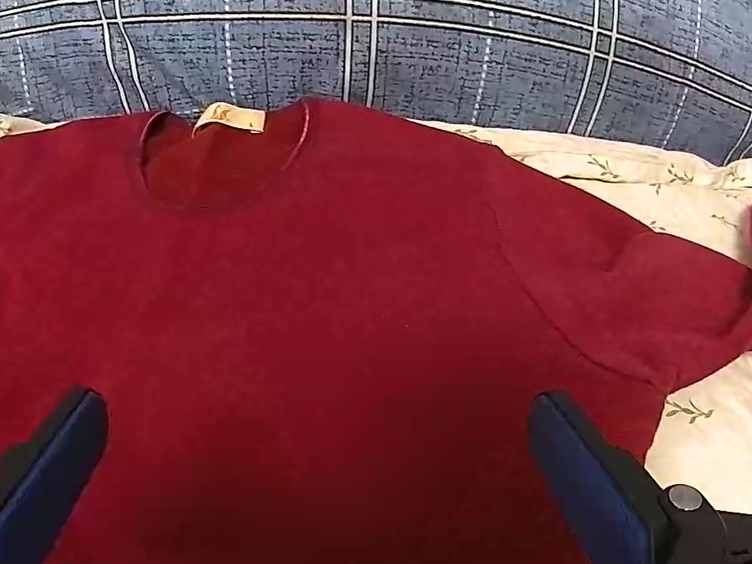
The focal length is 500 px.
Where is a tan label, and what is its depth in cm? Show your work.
Pixel: (228, 114)
Edges: (201, 115), (264, 119)
Size in pixels = √((264 - 201)² + (119 - 115)²) = 63 px
Physical size ≈ 3.8 cm
Distance from the camera = focal length × physical size / size in pixels = 500 × 3.8 / 63 = 30.2 cm
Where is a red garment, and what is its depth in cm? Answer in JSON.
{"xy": [318, 321], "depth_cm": 18.9}
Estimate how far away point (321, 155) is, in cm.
25.9
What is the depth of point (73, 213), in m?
0.24
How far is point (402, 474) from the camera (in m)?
0.15
